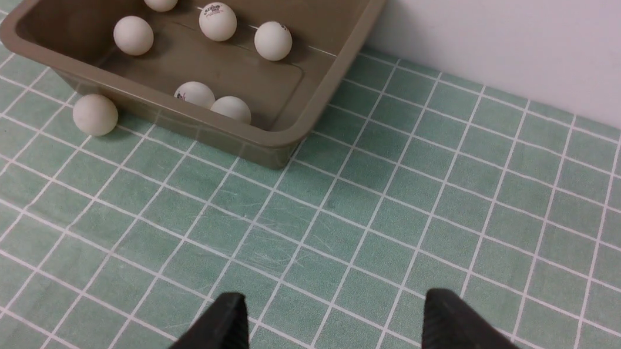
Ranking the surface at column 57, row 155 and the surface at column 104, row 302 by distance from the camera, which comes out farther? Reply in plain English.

The surface at column 57, row 155.

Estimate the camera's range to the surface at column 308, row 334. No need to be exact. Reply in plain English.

That's 43cm.

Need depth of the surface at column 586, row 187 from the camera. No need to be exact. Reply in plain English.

I'd estimate 51cm.

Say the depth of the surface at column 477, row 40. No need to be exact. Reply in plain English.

I'd say 55cm.

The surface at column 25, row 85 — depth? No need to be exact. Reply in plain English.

Close to 58cm.

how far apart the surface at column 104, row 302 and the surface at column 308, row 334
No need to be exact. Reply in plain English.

The distance is about 17cm.

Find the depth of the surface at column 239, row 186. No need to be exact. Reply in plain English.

Roughly 51cm from the viewpoint.

